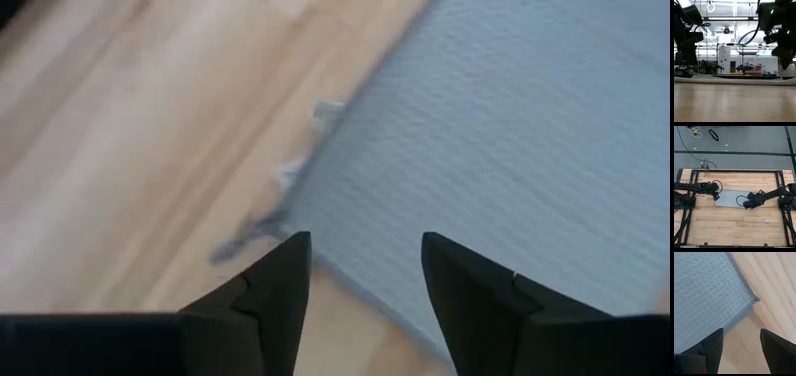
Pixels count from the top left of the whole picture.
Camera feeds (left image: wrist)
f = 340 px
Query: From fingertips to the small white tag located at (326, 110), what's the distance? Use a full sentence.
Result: From the end effector fingertips to the small white tag located at (326, 110) it is 100 millimeters.
